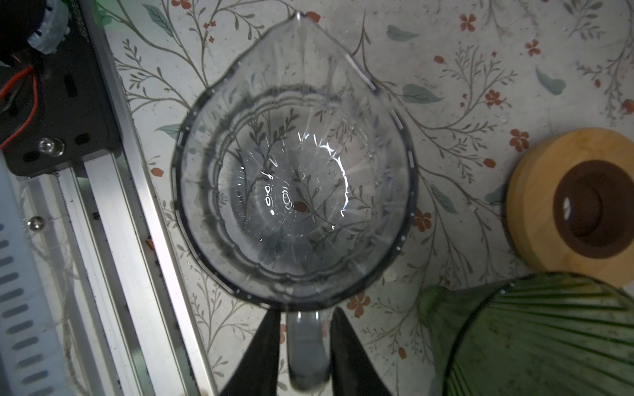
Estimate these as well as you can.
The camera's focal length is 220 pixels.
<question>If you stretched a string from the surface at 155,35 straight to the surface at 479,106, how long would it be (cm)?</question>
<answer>about 24.8 centimeters</answer>
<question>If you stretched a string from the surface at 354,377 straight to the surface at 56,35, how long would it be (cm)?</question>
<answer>about 24.8 centimeters</answer>
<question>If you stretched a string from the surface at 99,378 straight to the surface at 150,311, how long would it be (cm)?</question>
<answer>about 5.3 centimeters</answer>
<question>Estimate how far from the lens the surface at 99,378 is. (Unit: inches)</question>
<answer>about 6.1 inches</answer>
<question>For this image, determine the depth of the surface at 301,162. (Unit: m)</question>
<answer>about 0.163 meters</answer>
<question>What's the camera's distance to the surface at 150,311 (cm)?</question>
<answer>about 15.9 centimeters</answer>
